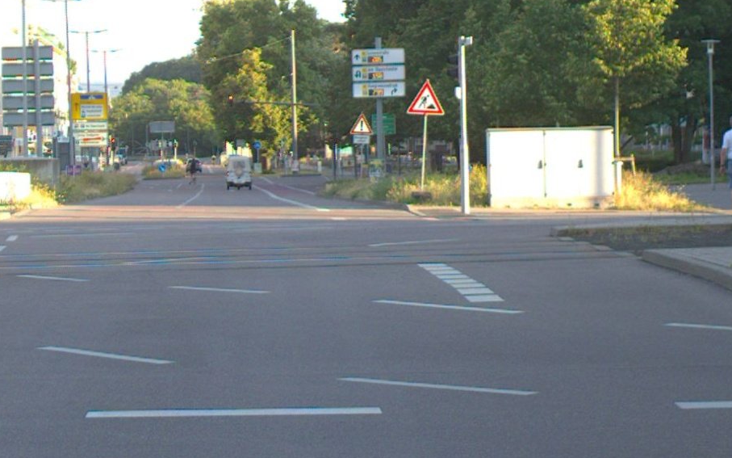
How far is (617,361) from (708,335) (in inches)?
64.2

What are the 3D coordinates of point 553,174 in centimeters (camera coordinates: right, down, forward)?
(409, -118, 6078)

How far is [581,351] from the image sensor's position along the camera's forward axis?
671 inches

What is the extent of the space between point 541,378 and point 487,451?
316cm

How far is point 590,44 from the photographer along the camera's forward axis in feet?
241

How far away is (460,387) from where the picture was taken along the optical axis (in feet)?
49.6

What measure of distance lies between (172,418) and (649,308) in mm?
6803

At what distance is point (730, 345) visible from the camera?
17250 millimetres

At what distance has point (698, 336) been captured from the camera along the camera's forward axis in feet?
58.5

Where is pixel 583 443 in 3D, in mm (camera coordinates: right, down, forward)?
(992, 966, 12721)

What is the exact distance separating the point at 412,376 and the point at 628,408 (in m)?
1.92

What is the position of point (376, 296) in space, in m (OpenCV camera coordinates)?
(0.08, 0.52, 21.59)

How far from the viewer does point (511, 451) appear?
40.7 ft

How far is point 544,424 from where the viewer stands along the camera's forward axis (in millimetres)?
13426

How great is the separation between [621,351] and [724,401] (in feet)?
8.94

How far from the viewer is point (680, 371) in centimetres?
1587

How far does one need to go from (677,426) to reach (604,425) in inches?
13.7

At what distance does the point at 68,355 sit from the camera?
684 inches
